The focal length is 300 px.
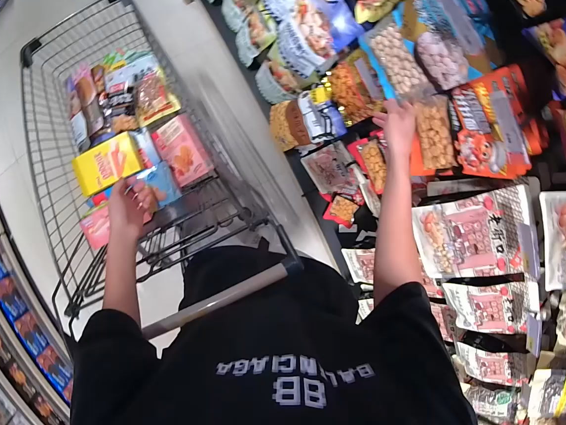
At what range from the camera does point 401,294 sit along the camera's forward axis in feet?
1.33

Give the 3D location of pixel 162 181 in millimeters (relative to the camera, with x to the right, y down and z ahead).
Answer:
(-344, -90, 822)

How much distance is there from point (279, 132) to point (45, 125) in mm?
853

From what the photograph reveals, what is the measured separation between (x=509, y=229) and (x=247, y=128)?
1157 millimetres

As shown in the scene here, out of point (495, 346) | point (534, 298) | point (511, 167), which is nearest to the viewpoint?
point (511, 167)

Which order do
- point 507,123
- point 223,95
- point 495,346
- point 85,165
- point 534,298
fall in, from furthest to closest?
1. point 223,95
2. point 85,165
3. point 495,346
4. point 534,298
5. point 507,123

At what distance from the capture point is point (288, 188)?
1.42m

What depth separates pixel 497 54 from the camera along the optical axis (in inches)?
14.98

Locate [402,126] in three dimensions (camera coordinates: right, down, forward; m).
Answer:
(0.200, -0.144, 0.463)

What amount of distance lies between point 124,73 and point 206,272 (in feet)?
2.11

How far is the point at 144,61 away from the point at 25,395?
1514mm

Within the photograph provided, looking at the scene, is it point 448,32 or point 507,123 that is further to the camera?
point 448,32

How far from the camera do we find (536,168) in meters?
0.45

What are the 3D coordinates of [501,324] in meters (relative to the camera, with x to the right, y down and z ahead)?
(0.516, 0.254, 0.538)

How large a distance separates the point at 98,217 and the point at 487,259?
3.104 feet

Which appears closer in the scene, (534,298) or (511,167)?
(511,167)

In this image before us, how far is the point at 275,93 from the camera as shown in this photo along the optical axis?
1.16 metres

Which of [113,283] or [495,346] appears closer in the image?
[113,283]

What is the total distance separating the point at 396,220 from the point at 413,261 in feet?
0.22

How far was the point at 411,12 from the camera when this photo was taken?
0.41 metres

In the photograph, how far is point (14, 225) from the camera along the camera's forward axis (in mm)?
1152

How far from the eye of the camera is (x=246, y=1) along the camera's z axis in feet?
3.29

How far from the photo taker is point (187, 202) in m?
0.84
